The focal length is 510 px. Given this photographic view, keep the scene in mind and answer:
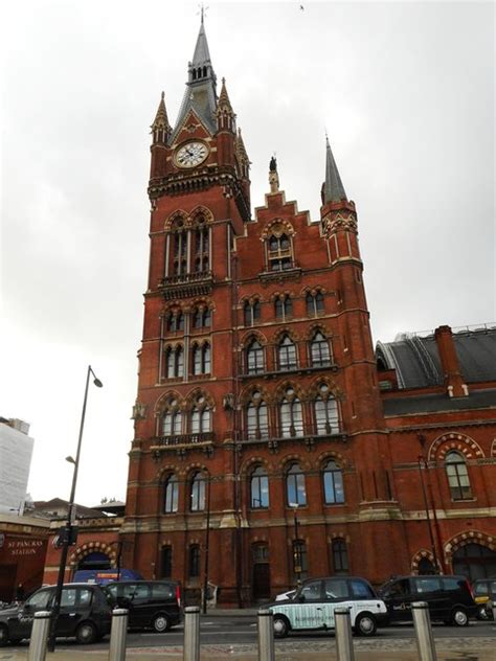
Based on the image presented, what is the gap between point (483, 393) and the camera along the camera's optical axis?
3534 cm

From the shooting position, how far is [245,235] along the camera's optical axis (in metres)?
42.6

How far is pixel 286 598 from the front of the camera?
18.6m

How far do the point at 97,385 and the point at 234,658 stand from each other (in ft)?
37.5

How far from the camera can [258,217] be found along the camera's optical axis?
42.9m

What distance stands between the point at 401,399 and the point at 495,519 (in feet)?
32.2

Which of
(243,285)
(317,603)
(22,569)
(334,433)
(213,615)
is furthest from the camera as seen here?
(22,569)

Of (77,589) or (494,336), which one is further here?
(494,336)

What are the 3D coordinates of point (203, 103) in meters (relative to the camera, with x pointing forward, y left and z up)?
(54.59, 4.79, 24.49)

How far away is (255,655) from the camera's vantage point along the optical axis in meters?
12.7

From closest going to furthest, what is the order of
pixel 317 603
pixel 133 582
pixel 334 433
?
pixel 317 603 → pixel 133 582 → pixel 334 433

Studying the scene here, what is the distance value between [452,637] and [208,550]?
20.6m

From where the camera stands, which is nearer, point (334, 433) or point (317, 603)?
point (317, 603)

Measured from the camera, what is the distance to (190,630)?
31.7 ft

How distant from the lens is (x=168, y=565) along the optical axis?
1340 inches

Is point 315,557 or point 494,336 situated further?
point 494,336

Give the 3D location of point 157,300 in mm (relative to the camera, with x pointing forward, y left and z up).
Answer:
(41750, 7448, 2454)

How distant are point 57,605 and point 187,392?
22731 mm

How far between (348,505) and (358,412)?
5.90 meters

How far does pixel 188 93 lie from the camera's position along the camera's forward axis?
57.1 metres

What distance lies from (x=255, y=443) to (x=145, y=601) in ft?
53.2

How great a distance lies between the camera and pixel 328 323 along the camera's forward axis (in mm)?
37438

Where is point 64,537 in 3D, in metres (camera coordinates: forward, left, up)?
(16.19, 5.86, -6.59)
